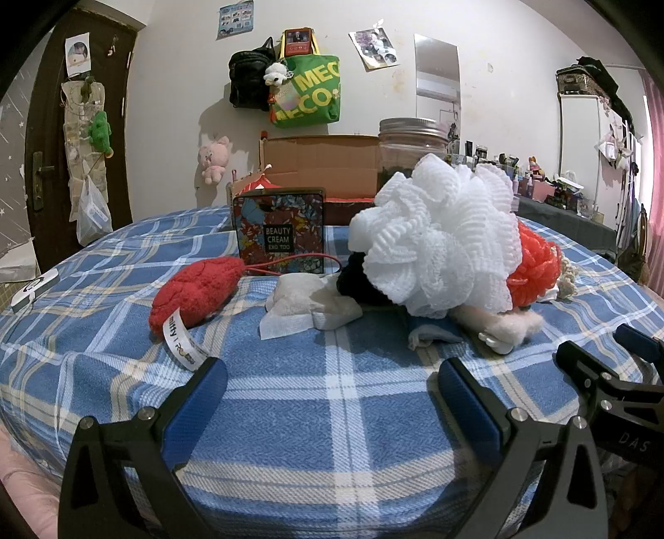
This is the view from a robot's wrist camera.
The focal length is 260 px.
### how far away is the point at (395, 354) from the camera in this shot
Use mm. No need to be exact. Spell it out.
One hundred twenty-three millimetres.

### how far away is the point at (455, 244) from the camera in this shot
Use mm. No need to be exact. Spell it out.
Ninety-five millimetres.

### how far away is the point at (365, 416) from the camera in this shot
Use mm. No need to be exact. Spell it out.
Ninety-one millimetres.

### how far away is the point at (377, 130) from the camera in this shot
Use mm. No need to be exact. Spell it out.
One thousand one hundred sixty-eight millimetres.

